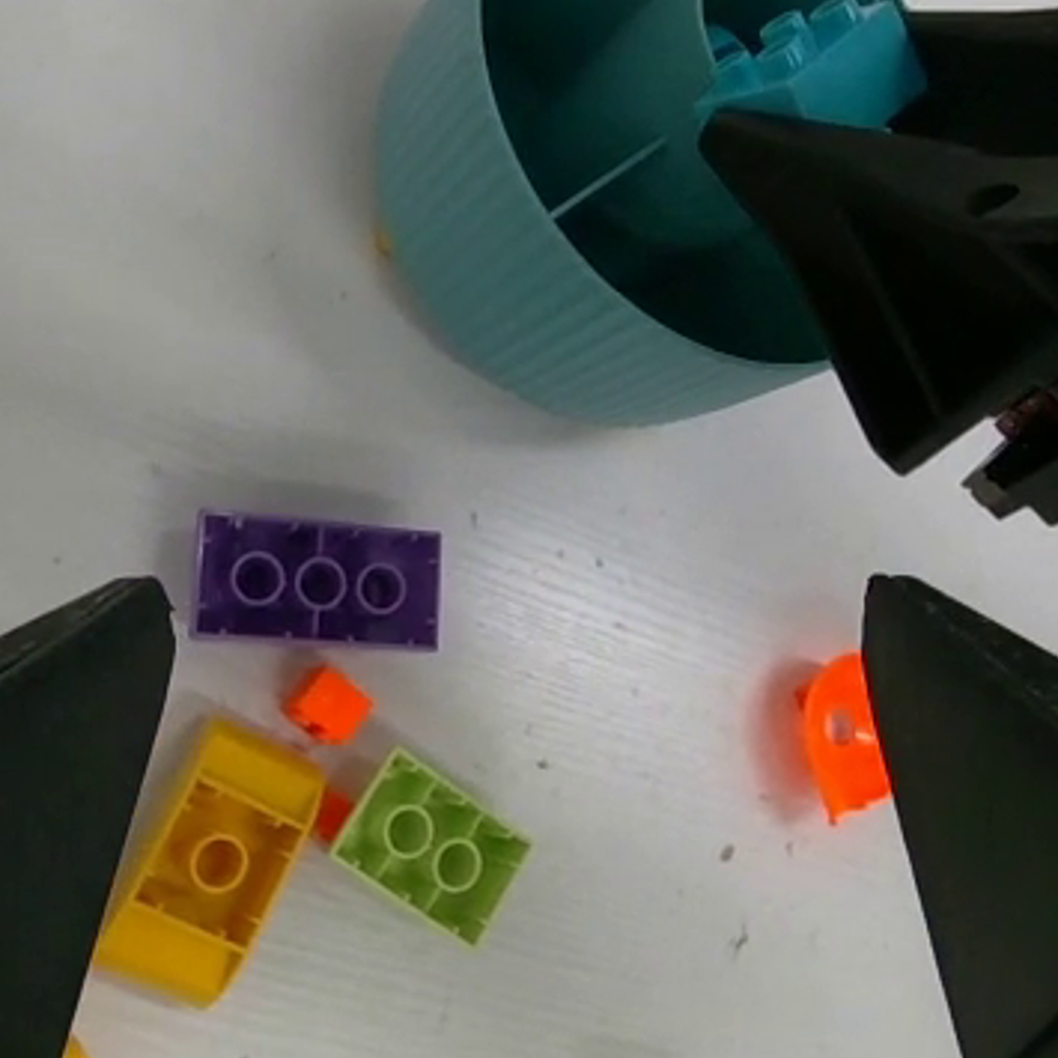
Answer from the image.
For the purple lego, the width is 1.2 inches.
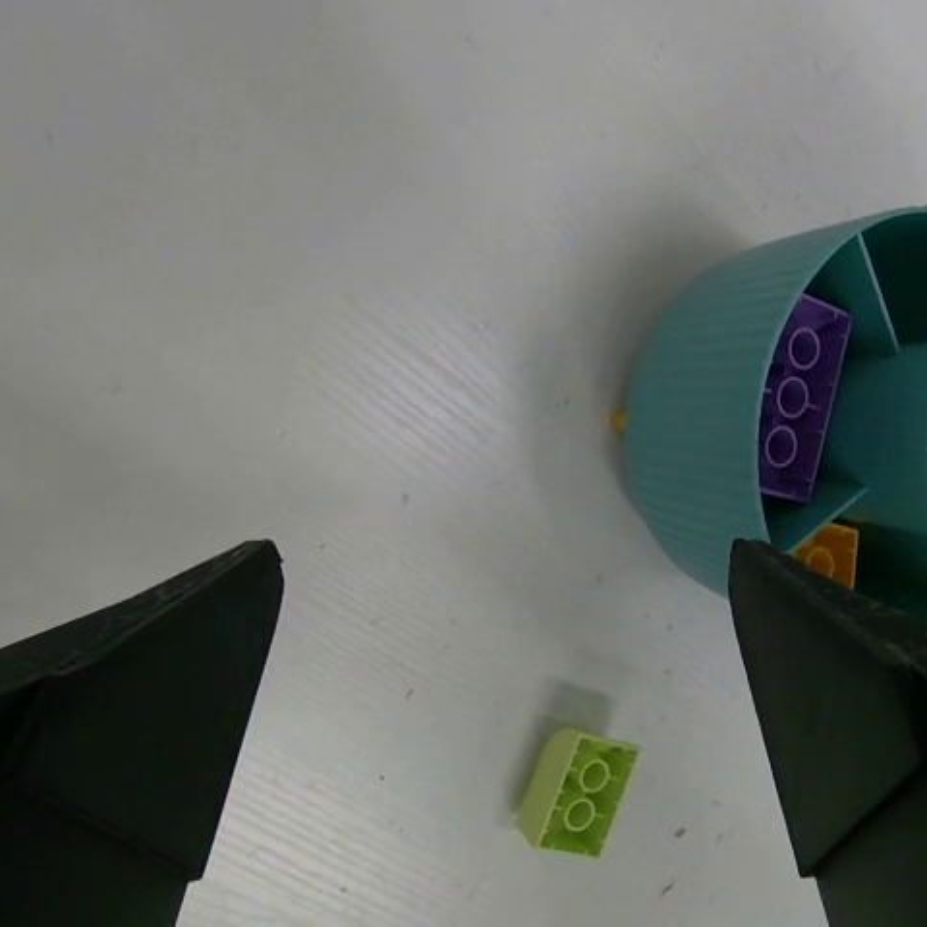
For the lime green brick at pixel <582, 777>, the width is 1.4 inches.
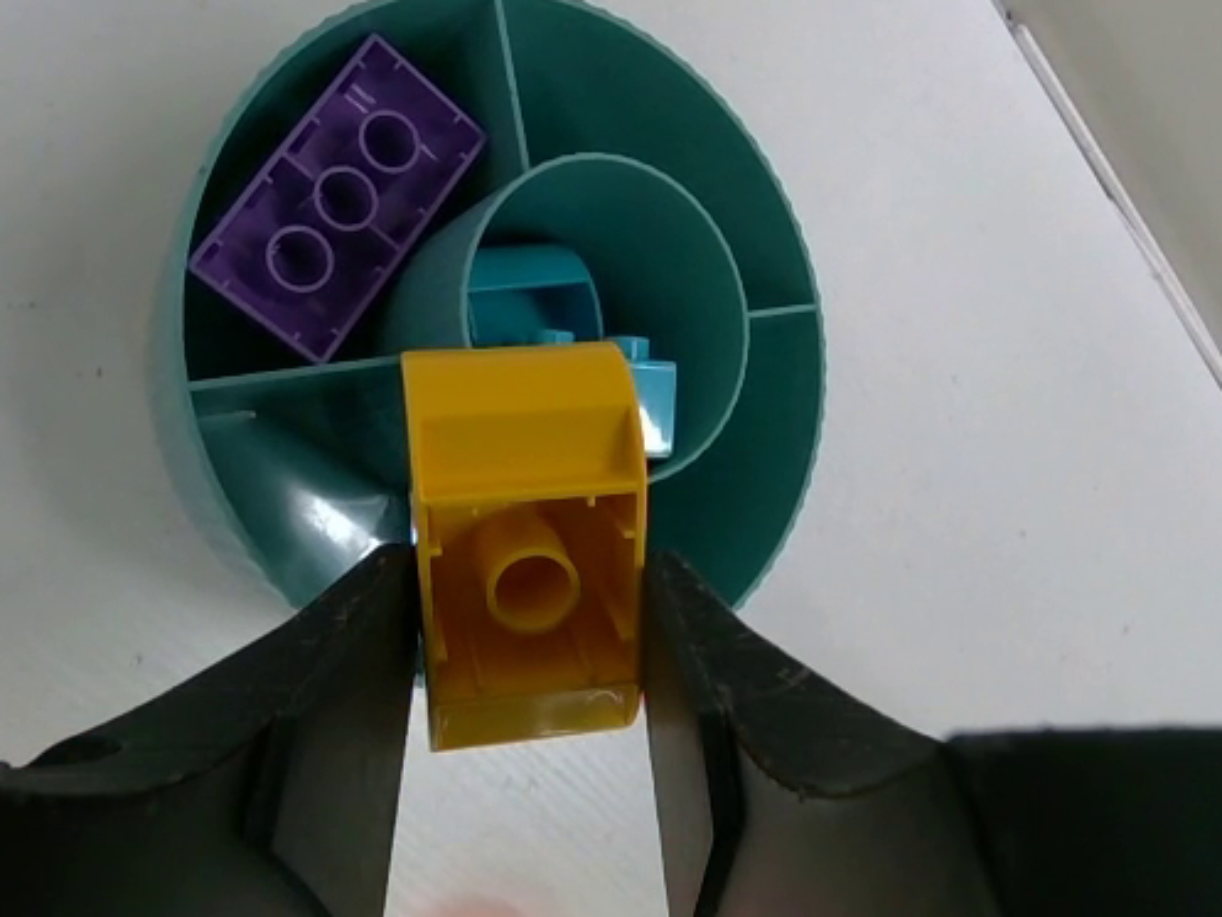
For the yellow rectangular plastic brick at pixel <524, 436>, the width is 1.2 inches.
